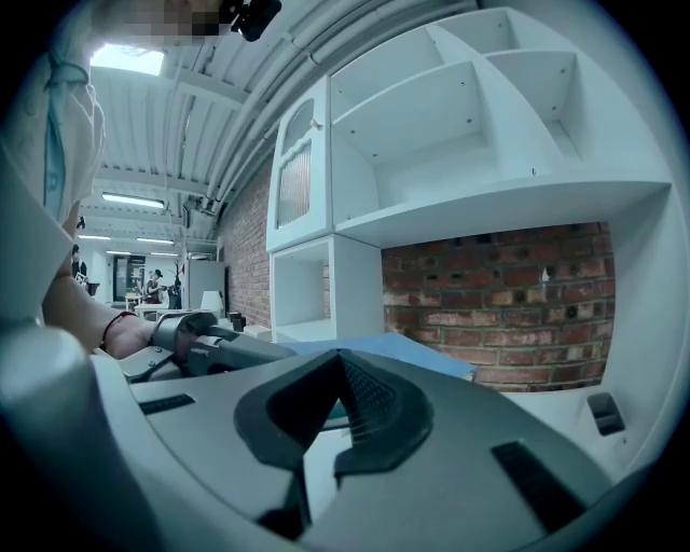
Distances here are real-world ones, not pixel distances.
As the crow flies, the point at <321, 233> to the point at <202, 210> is 3.443 m.
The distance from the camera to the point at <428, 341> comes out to 0.466 m.
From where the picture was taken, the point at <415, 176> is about 0.443 m away.
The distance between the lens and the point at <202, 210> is 2.385 m.
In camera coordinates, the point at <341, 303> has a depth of 0.338 m.
